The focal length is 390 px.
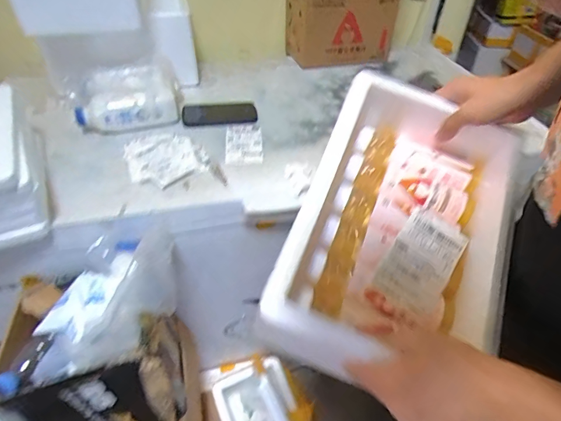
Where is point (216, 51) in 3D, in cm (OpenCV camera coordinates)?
(-17.3, -43.1, 105.1)

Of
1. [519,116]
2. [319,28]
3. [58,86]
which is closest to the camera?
[519,116]

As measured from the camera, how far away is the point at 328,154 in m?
0.450

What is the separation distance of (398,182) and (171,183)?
40.5 centimetres

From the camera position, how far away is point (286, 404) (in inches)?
33.08

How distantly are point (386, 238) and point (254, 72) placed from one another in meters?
0.789

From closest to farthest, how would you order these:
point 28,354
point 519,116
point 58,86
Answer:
point 519,116 < point 28,354 < point 58,86

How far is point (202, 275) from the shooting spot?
838mm

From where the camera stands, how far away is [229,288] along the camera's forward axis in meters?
0.885

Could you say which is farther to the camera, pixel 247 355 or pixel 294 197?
pixel 247 355

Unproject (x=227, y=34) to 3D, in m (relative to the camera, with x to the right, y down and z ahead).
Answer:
(-0.147, -0.491, 1.083)

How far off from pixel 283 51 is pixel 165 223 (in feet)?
2.458

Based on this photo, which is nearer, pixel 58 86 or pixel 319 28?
pixel 58 86

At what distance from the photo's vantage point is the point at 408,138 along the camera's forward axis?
535mm

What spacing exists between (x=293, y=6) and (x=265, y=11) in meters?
0.132

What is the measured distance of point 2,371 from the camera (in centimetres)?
56.1

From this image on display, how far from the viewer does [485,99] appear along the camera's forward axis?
45.4 cm

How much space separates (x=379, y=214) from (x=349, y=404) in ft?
2.896

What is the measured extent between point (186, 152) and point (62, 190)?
22.9 centimetres

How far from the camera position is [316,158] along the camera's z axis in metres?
0.761

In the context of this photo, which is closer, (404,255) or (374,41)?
(404,255)

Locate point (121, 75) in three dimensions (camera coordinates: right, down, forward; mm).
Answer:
(-315, -267, 769)

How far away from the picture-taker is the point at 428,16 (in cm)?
121.3
